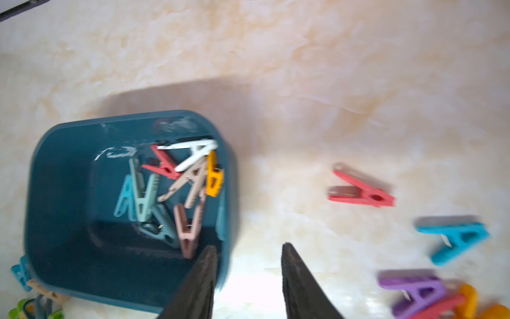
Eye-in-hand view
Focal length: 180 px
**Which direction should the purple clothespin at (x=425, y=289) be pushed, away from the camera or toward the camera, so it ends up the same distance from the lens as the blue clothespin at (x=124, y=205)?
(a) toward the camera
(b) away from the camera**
b

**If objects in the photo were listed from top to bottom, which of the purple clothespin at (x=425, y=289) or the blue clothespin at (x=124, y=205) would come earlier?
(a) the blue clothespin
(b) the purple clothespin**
a

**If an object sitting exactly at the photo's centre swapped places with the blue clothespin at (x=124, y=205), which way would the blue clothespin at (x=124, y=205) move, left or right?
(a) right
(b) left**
a

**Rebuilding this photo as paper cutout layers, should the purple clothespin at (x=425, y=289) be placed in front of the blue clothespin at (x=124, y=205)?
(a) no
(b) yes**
b

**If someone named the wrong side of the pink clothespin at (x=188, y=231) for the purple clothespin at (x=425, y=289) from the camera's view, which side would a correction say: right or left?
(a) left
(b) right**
b

